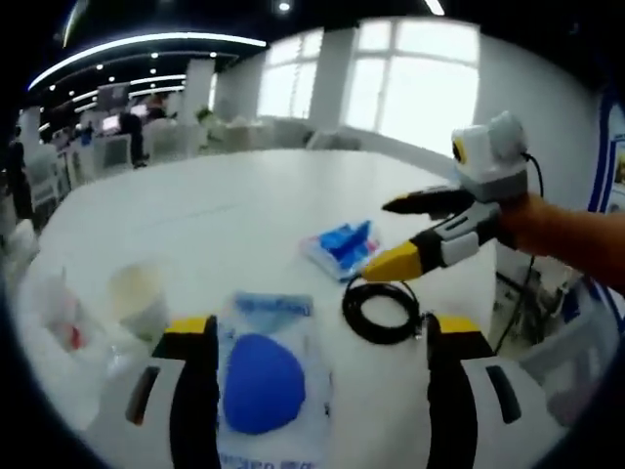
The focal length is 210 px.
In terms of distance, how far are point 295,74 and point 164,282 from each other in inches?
151.36

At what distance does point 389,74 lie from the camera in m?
1.91

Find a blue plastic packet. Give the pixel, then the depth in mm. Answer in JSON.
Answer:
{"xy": [341, 246], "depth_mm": 340}

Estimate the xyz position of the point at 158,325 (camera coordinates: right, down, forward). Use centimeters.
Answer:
(-14.9, 8.8, 13.2)

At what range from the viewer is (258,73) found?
3454 mm

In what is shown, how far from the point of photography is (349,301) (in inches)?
10.27

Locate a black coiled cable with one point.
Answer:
[384,313]

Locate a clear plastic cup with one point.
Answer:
[59, 313]

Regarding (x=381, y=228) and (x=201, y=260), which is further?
(x=381, y=228)

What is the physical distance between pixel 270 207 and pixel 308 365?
0.37 m

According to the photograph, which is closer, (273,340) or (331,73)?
(273,340)

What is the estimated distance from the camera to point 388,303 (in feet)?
0.90

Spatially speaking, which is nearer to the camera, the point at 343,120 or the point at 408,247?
the point at 408,247

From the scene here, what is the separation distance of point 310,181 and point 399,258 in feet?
1.97

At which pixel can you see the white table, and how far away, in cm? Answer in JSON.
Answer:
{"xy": [215, 215], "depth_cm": 40.7}

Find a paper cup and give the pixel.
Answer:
(136, 292)

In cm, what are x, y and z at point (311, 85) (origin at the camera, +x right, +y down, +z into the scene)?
(-15.1, -231.4, 273.9)

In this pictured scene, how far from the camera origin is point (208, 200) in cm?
46.1

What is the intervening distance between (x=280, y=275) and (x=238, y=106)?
533.2cm

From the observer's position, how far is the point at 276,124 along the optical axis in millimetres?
2132

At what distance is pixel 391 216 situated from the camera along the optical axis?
21.57 inches

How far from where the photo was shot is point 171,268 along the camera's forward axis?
25.3cm
